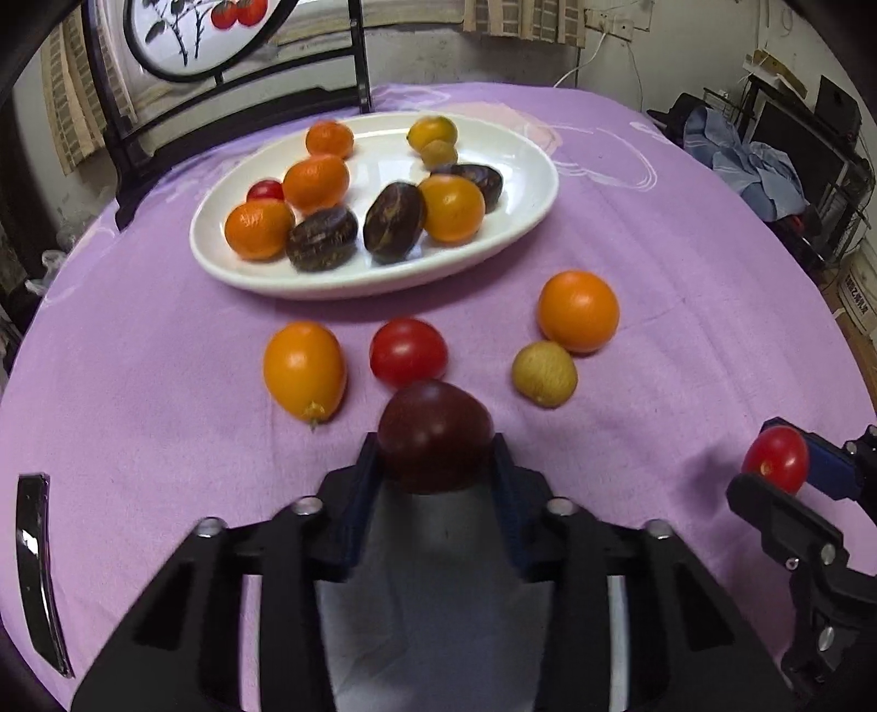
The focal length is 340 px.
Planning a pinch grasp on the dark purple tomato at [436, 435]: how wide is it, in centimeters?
Looks like 3.7 centimeters.
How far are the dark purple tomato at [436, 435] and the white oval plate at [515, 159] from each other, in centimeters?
I'd say 22.7 centimeters.
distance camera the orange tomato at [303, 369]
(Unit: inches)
4.6 inches or so.
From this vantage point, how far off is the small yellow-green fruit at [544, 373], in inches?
4.9 inches from the camera.
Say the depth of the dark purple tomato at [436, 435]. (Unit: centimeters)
Depth: 9.7 centimeters.
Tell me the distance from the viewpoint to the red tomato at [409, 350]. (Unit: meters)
Around 0.126 meters.
